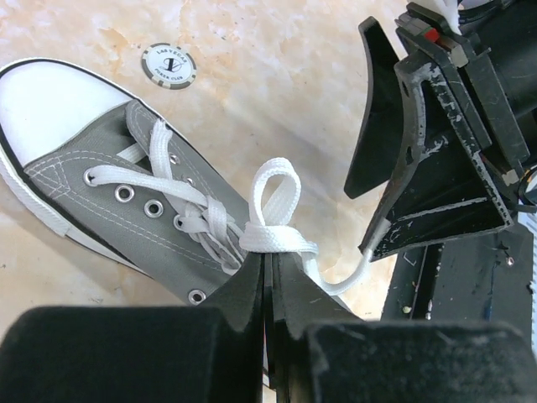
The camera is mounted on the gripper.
> Which of the round token at <167, 62> or the sneaker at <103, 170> would a ball rolled straight from the camera at constant speed hit first, if aimed at each in turn?
A: the sneaker
B: the round token
A
> Cutting the print down the middle and keeping only the left piece, would you still have most of the sneaker?
A: no
B: yes
B
> One statement says the sneaker is right of the image centre; another says it is left. Which should be accepted, the first or the second?
A: the first
B: the second
B
